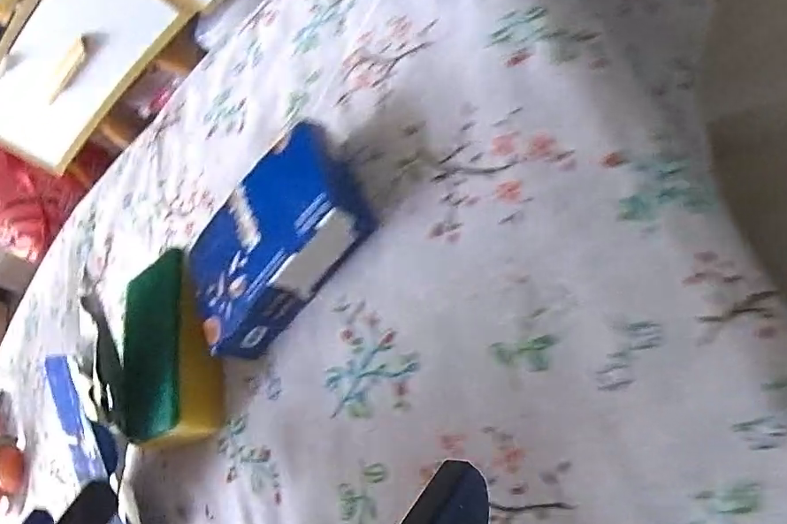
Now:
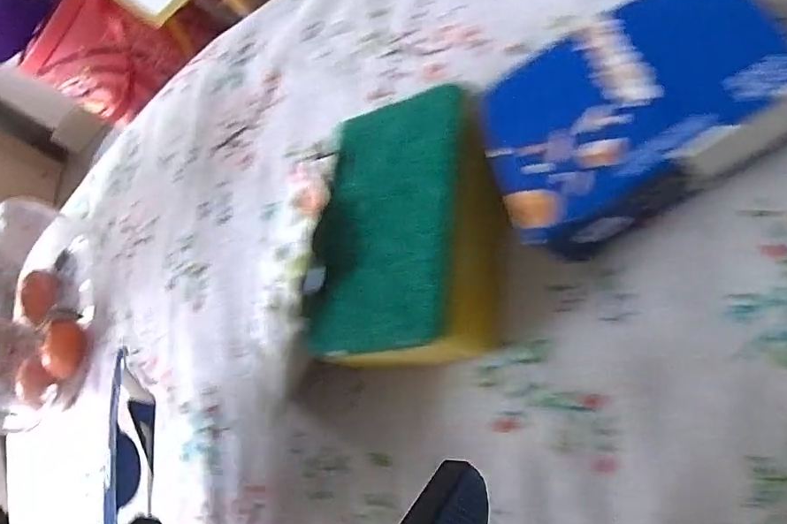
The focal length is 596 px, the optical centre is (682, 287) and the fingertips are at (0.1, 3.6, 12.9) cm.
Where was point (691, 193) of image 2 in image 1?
[307, 300]
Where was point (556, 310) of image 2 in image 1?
[248, 394]
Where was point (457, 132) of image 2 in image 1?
[174, 284]
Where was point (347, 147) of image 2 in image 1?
[130, 300]
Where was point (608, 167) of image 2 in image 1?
[241, 296]
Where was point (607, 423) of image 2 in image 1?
[274, 469]
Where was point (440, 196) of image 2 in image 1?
[170, 329]
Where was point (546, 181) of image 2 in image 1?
[217, 310]
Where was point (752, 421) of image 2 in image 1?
[341, 460]
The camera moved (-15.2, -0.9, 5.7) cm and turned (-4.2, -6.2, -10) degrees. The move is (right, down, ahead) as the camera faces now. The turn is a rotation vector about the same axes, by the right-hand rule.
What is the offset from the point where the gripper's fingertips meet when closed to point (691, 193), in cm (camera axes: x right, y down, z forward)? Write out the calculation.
Same point in image 1: (307, 300)
Lens distortion: too large to triangulate
Depth by eye ≈ 19.3 cm
Right of the camera = (x − centre x) × depth / focal length = (691 − 682) × 19.3 / 596 = 0.3 cm
Down from the camera = (y − centre y) × depth / focal length = (193 − 287) × 19.3 / 596 = -3.0 cm
From the fingertips = (right, down, depth) − fingertips = (0.3, -3.0, 19.3) − (0.1, 3.6, 12.9) = (0.2, -6.6, 6.4) cm
Between the fingers? no
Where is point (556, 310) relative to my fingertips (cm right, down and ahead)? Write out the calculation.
Same point in image 1: (248, 394)
Lens distortion: too large to triangulate
Depth by eye ≈ 20.8 cm
Right of the camera = (x − centre x) × depth / focal length = (556 − 682) × 20.8 / 596 = -4.4 cm
Down from the camera = (y − centre y) × depth / focal length = (310 − 287) × 20.8 / 596 = 0.8 cm
From the fingertips = (right, down, depth) − fingertips = (-4.4, 0.8, 20.8) − (0.1, 3.6, 12.9) = (-4.5, -2.8, 7.9) cm
Between the fingers? no
